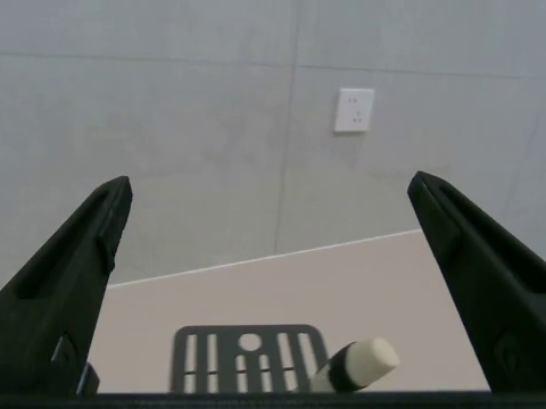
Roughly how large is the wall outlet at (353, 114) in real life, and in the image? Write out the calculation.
Physical span: about 8.6 cm
Opposite edges: (351, 132), (356, 89)
Apparent span = sqrt((356 - 351)^2 + (132 - 89)^2) = 43 px
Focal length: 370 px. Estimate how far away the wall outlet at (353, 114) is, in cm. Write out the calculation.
Depth = focal length * physical span / apparent span = 370 * 8.6 / 43 = 74.0 cm
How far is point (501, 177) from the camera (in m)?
0.967
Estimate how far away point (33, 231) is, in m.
0.586
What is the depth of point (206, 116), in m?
0.637
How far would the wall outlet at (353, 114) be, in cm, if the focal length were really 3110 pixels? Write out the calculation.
Depth = focal length * physical span / apparent span = 3110 * 8.6 / 43 = 622.0 cm
